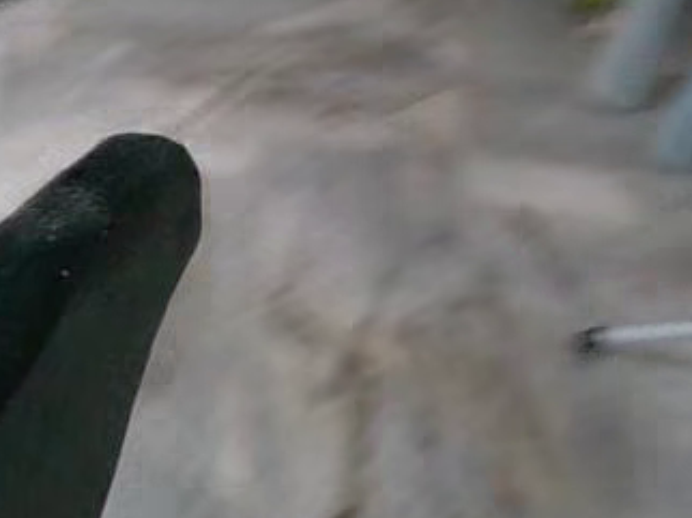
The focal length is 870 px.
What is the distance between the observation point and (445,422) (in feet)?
3.35

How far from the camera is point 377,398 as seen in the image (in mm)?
1030

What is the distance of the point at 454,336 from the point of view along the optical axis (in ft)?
3.63

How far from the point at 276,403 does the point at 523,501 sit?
0.957 feet

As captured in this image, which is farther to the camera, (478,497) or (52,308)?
(478,497)

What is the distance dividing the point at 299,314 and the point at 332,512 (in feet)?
0.84

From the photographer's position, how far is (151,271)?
92mm

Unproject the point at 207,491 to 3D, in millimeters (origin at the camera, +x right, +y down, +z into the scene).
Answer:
(-142, 237, 938)

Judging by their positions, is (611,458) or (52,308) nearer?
(52,308)

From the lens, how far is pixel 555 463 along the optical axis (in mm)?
1002

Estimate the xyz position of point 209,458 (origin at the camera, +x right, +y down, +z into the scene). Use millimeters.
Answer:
(-143, 210, 959)

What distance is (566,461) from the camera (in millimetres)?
1006

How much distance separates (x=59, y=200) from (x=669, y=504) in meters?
1.03

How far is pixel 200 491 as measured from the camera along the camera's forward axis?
0.94m

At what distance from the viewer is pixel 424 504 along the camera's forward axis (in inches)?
37.56

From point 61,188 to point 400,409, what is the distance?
3.153 feet

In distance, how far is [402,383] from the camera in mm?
1048

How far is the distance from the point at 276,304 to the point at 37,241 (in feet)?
3.39

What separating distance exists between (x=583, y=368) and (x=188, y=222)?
1.05m

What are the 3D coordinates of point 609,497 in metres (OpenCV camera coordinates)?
(0.292, 0.262, 0.983)
